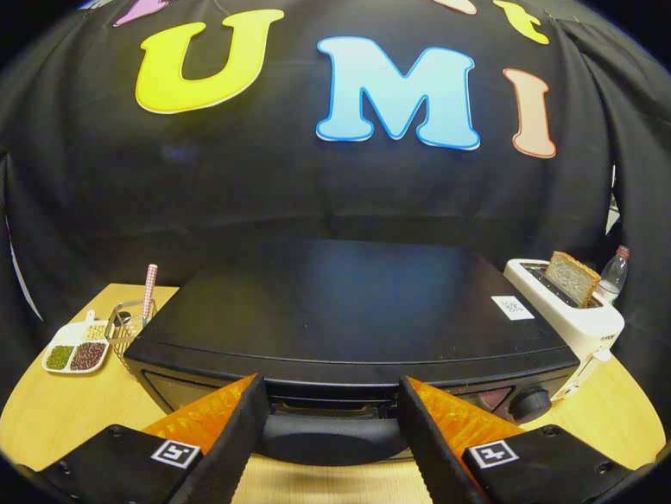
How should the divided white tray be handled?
Keep it level to avoid spills

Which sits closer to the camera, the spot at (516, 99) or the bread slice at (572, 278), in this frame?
The bread slice at (572, 278) is nearer the lens.

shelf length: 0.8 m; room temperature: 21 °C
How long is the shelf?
The shelf is 0.8 m long.

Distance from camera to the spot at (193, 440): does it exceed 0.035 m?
Yes

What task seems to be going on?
The gripper seems to be grasping the handle of the black oven, perhaps to open or close it.

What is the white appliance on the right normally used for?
Toasting bread

